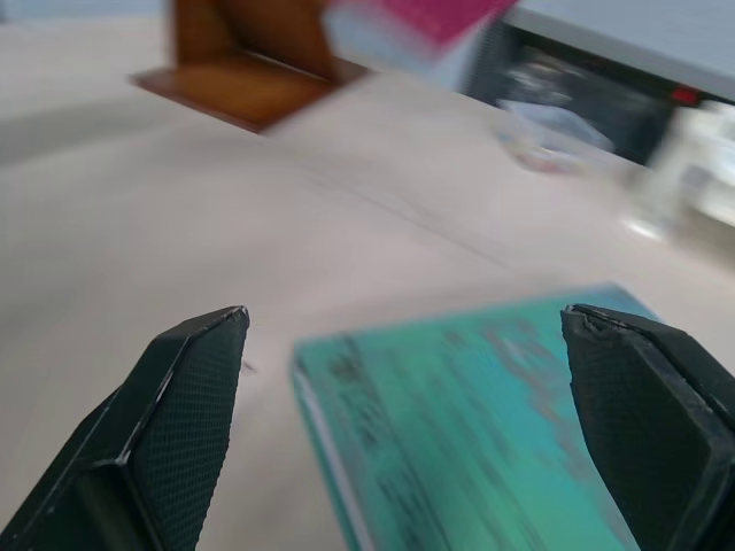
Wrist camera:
<question>In this photo, does the surface at column 445, row 480 lie less than 44cm from the point the shot was taken from?
A. Yes
B. No</question>
<answer>A</answer>
<question>How much farther from the viewer is the surface at column 587, row 55 than the surface at column 388, row 216?
A. 21.5cm
B. 47.0cm</question>
<answer>B</answer>
<question>What's the distance from my viewpoint to the surface at column 474, row 369?
A. 35.8cm
B. 23.6cm</question>
<answer>B</answer>
